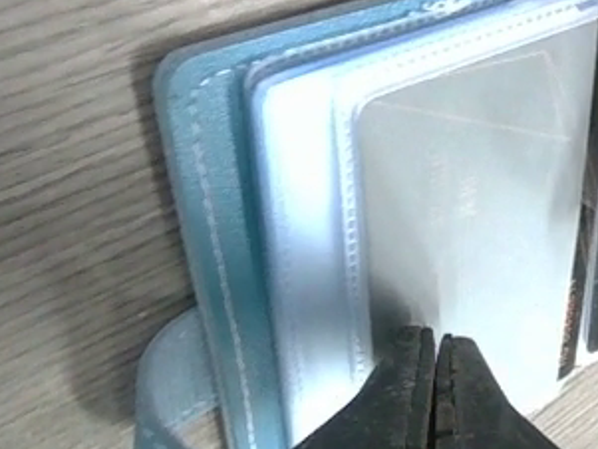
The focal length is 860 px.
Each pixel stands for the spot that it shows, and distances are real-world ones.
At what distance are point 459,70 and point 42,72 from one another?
0.202ft

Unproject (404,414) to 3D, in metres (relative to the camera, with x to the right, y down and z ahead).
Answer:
(0.013, 0.022, 0.099)

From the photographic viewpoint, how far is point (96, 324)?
0.420 ft

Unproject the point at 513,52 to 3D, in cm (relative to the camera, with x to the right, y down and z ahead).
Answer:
(3.5, -2.8, 13.8)

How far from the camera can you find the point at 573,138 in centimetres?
15.5

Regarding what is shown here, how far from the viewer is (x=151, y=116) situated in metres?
0.117

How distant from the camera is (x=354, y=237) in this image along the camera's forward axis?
13.7cm

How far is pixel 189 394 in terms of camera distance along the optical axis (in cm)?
14.2

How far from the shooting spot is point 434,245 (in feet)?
0.486

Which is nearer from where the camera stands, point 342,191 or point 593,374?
point 342,191

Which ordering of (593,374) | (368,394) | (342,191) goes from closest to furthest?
(368,394) → (342,191) → (593,374)

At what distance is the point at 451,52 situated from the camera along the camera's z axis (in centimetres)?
13.1

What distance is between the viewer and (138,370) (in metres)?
0.136

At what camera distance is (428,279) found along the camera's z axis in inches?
5.96

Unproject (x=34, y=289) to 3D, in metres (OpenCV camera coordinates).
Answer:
(-0.034, 0.009, 0.120)

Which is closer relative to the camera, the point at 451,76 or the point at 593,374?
the point at 451,76

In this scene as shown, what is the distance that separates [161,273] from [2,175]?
28 millimetres

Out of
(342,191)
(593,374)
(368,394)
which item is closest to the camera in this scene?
(368,394)

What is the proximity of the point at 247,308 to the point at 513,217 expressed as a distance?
53mm

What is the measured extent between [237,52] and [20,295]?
4.3 cm

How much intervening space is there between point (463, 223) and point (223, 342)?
4.6cm

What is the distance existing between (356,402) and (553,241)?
0.250 ft
